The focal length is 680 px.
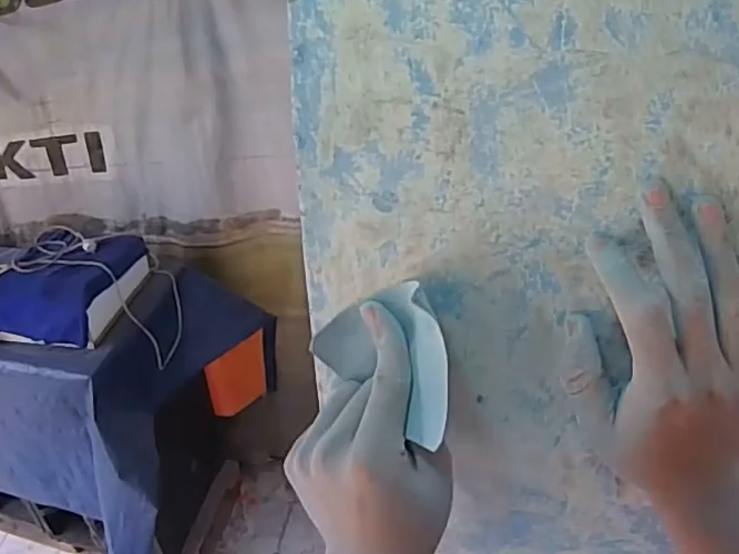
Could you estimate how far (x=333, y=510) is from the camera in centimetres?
33.7

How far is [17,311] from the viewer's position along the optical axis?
178.7cm

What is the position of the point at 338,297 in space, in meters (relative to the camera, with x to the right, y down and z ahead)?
(-0.016, 0.011, 0.356)

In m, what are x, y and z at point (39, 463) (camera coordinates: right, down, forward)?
(-1.133, 0.579, 2.049)

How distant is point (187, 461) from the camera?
2.304 meters

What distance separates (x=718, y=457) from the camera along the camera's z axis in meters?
0.314

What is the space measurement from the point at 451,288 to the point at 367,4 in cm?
14.9

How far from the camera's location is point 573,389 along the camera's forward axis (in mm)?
325

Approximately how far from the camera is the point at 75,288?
176.9 centimetres

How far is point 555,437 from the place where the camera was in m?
0.387

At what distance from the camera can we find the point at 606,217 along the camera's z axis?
31.0 cm

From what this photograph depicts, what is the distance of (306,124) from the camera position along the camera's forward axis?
30.8 centimetres

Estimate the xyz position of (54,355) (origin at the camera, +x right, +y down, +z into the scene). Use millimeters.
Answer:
(-929, 195, 1838)
